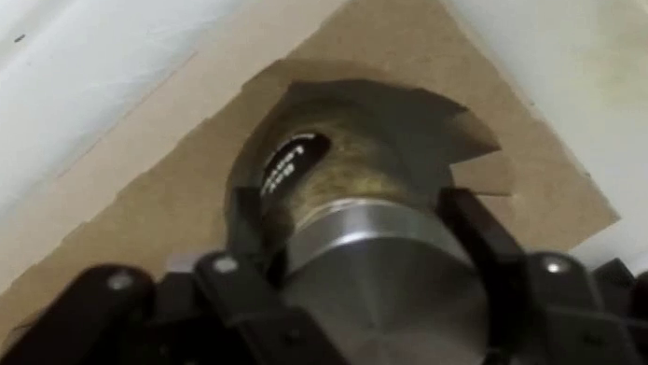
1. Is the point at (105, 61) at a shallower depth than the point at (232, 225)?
no
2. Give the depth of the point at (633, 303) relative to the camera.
~12.9 centimeters
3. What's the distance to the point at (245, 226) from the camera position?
~14.2 centimeters
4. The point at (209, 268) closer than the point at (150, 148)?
yes
